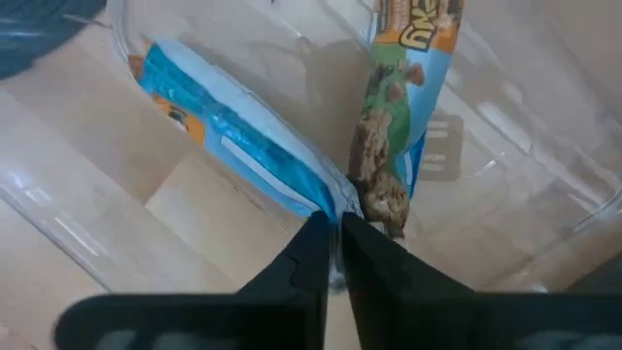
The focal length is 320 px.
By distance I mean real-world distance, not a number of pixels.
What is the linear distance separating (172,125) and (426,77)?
12.6 centimetres

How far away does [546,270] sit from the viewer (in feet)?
0.518

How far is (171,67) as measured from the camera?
0.399ft

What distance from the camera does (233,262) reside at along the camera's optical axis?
0.180m

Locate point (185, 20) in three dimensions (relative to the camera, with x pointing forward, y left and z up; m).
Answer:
(0.149, 0.060, 0.073)

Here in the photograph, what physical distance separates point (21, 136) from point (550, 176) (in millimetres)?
281

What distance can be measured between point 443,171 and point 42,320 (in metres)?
0.273

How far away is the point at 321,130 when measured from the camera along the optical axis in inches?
6.02

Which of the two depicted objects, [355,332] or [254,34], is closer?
[254,34]

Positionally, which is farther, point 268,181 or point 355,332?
point 355,332

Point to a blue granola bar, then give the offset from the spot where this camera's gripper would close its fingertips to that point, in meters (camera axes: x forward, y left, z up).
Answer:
(238, 146), offset (0.008, 0.038, 0.029)

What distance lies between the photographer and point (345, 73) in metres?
0.144

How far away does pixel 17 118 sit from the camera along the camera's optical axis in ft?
0.571

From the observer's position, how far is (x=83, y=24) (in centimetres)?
15.5

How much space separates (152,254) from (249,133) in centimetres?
11.9

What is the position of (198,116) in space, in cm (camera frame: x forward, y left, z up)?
(12.0, 4.3, 2.2)

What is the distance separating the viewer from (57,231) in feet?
0.625

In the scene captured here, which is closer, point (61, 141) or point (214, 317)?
point (214, 317)
